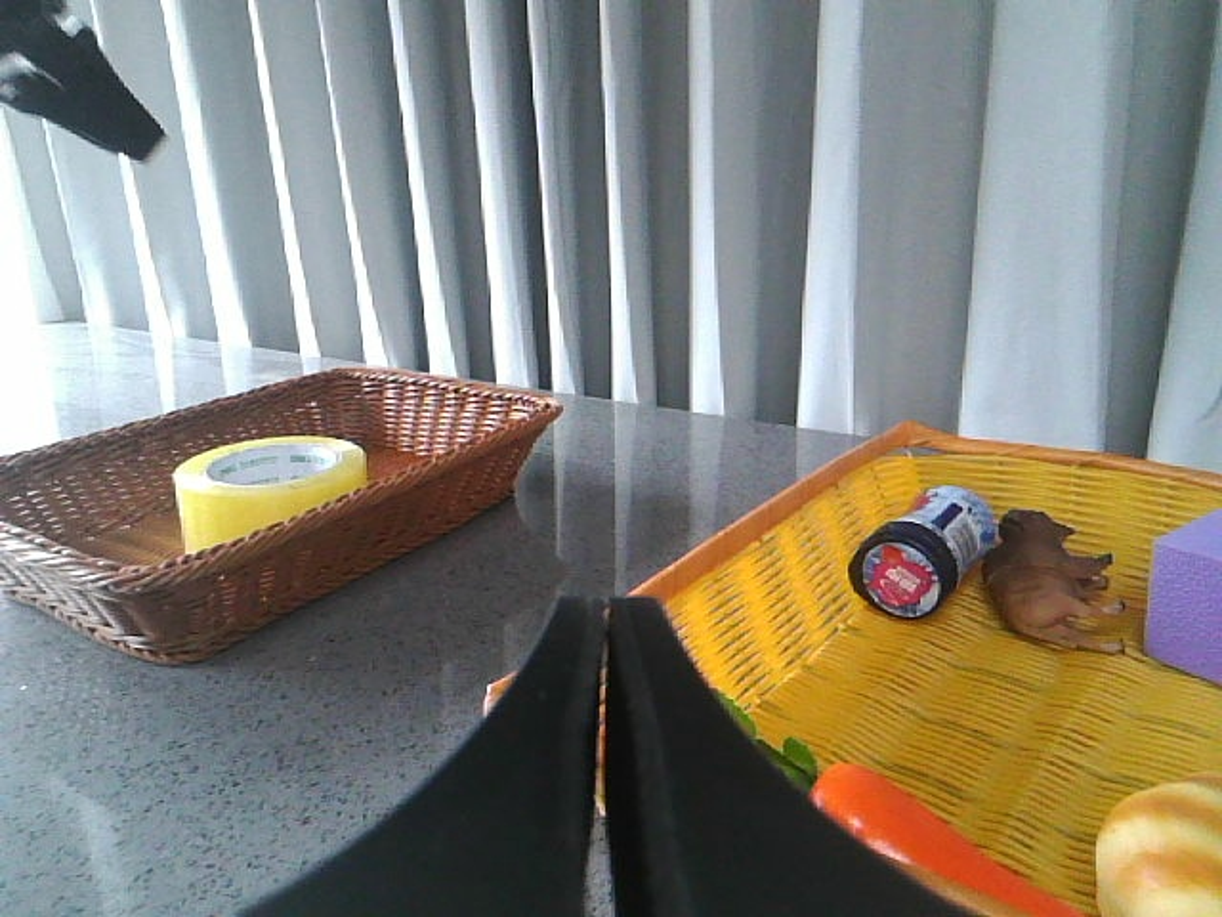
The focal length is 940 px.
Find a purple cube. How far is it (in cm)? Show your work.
Position in the image: (1186, 568)
Endpoints: (1183, 526), (1183, 669)
Size in the image = 669 - 526 = 143 px
Real size ~ 6.6 cm
Depth = focal length * real size / size in the image = 940 * 6.6 / 143 = 43.4 cm
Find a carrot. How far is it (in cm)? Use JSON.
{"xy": [881, 812], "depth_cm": 28.4}
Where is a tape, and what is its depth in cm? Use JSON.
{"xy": [235, 488], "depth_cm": 56.2}
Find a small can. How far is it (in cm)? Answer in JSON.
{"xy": [909, 564], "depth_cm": 47.1}
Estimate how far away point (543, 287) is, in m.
1.011
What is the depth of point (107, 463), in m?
0.642
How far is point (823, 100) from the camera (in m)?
0.747
